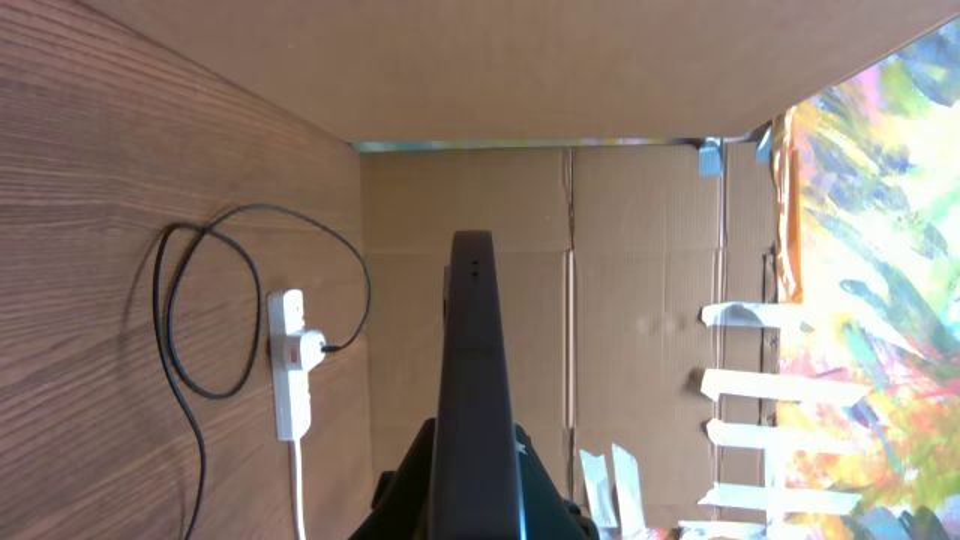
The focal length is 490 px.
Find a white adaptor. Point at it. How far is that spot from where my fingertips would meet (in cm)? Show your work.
Where the fingertips would meet: pixel (476, 443), depth ~ 9.5 cm
White adaptor: pixel (297, 344), depth ~ 64.0 cm
Forward = object depth - fingertip depth = 64.0 - 9.5 = 54.5 cm
Right of the fingertips ~ -24.0 cm
Down from the fingertips ~ 6.3 cm
Total distance = sqrt(forward**2 + right**2 + down**2) = sqrt(54.5**2 + (-24.0)**2 + 6.3**2) = 59.9 cm
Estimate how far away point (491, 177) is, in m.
1.01
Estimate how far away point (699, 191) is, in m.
0.97
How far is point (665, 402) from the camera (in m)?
1.01
